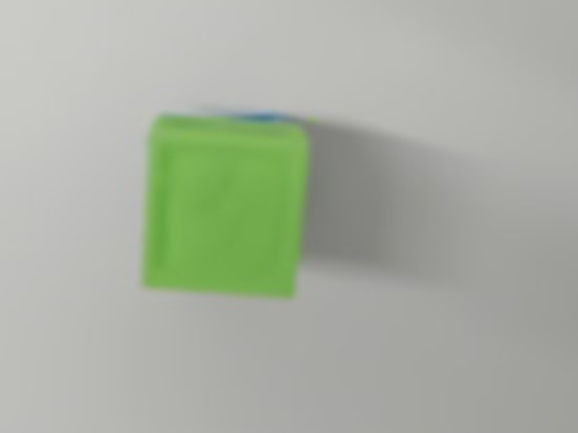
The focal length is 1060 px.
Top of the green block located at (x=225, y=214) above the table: 9.7 centimeters
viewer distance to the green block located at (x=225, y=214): 36.3 centimeters
